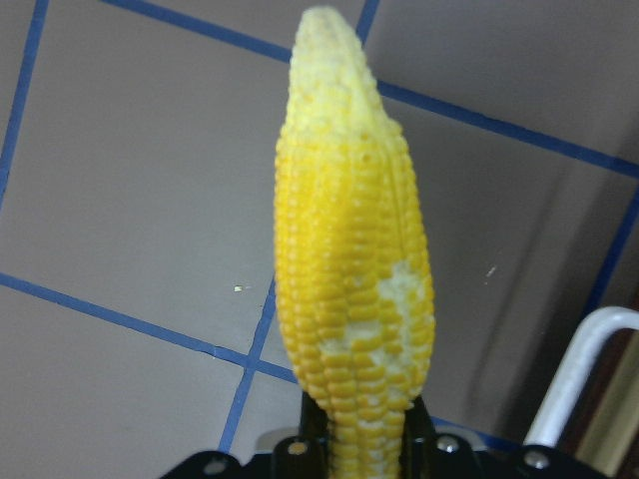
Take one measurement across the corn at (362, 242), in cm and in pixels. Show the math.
Real span ≈ 4.1 cm
Edge pixels: (274, 246), (426, 240)
Apparent span = √((426 − 274)² + (246 − 240)²) = 152 px
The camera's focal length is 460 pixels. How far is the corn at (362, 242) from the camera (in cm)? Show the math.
Distance from the camera = focal length × real span ÷ apparent span = 460 × 4.1 ÷ 152 = 12.4 cm
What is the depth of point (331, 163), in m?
0.116
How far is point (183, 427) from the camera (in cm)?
39.4
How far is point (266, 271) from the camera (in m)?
0.372
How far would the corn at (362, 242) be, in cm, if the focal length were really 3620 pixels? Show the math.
Distance from the camera = focal length × real span ÷ apparent span = 3620 × 4.1 ÷ 152 = 97.6 cm
